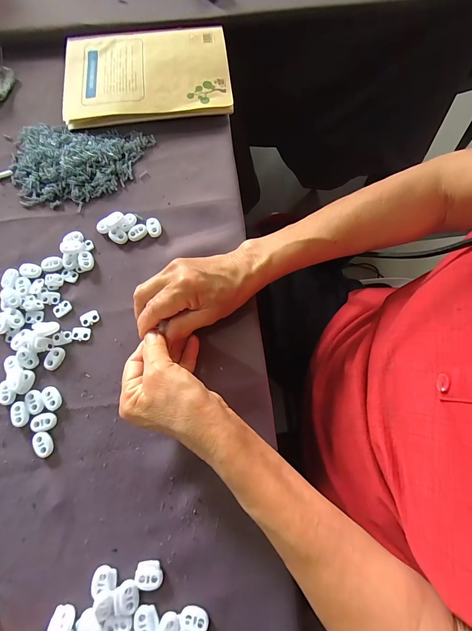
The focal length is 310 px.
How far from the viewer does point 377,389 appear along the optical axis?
282 millimetres

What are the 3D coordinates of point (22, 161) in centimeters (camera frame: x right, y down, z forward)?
(-25.7, -18.7, 34.9)

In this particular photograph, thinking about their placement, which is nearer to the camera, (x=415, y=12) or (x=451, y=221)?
(x=451, y=221)

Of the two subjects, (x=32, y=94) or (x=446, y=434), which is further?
(x=32, y=94)

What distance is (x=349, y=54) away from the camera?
453 millimetres

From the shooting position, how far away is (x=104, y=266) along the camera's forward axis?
33.1 cm

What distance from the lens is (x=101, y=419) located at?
300 mm

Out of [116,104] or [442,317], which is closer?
[442,317]

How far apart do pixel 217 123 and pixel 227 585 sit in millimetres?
473

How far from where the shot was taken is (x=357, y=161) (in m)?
0.750

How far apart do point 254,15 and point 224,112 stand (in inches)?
6.54

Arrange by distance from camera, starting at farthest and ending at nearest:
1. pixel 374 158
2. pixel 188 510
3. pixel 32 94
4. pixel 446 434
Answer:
pixel 374 158
pixel 32 94
pixel 188 510
pixel 446 434

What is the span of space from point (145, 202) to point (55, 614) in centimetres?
37.8

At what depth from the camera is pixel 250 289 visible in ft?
0.942

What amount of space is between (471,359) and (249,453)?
164mm

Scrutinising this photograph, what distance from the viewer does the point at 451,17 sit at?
16.12 inches

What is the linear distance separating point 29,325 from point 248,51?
483 millimetres

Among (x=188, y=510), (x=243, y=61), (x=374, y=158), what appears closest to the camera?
(x=188, y=510)

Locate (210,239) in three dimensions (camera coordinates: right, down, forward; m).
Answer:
(-0.029, -0.086, 0.339)

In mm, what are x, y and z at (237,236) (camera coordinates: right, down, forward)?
(1, -90, 339)

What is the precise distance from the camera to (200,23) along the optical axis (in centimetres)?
38.8

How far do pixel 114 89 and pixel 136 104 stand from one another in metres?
0.037

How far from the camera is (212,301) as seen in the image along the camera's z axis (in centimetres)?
26.9
